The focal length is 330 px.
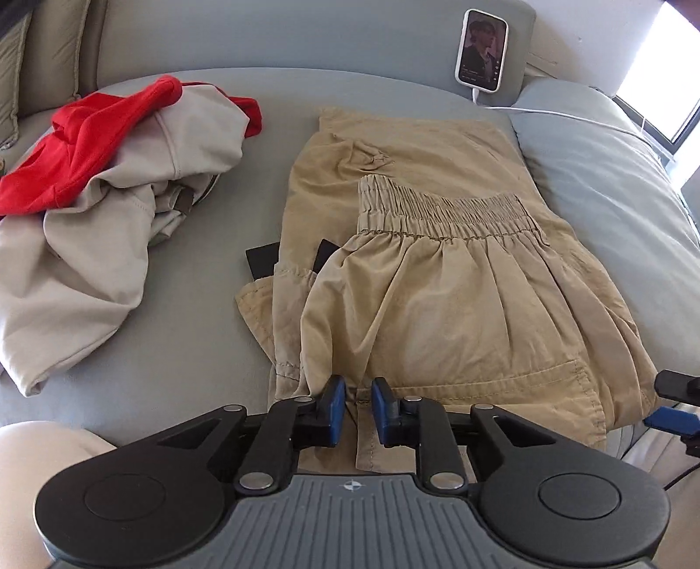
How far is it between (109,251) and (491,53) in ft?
2.034

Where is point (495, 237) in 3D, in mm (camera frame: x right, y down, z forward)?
(98, -49, 208)

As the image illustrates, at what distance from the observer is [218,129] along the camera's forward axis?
215 mm

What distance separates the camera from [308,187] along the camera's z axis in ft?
0.791

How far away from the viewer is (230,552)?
0.127 feet

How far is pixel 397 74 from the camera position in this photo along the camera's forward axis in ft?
1.484

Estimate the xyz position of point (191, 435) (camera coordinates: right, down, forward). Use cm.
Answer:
(-4.4, 3.5, 7.6)

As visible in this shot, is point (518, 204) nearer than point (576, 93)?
Yes

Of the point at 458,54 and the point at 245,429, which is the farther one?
the point at 458,54

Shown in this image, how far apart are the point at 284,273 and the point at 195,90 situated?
0.200m

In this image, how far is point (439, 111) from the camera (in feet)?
1.322

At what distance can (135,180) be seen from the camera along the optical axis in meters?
0.161

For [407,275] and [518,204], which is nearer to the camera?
[407,275]

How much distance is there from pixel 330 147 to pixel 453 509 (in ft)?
0.954

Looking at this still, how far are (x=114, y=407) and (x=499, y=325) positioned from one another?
0.224m

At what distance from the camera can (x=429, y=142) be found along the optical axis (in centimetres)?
32.9

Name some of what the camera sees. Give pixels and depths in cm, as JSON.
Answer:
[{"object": "phone", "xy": [481, 50], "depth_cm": 40.2}, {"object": "grey cushion", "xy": [604, 175], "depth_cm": 31.5}]

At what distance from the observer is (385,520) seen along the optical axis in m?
0.049
